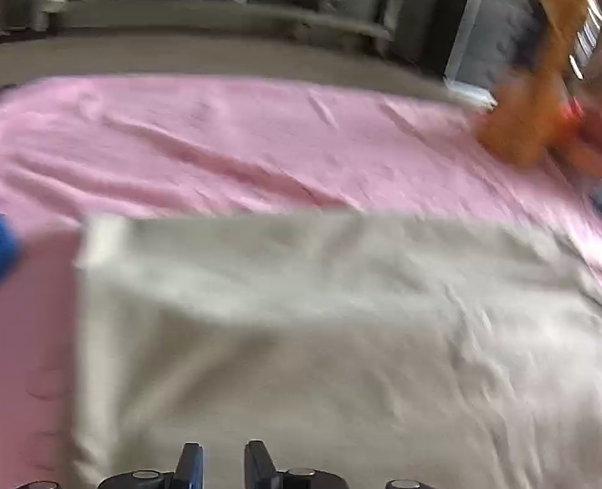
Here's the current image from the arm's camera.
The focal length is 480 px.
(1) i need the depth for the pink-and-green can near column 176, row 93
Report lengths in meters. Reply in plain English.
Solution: I'd need a view that shows the pink-and-green can, and this one doesn't.
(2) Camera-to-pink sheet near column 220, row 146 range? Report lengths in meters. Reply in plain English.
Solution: As far as I can tell, the pink sheet near column 220, row 146 is 0.401 m from the camera.
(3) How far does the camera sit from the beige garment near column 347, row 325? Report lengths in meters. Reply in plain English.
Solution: Measured from the camera, the beige garment near column 347, row 325 is 0.230 m away.
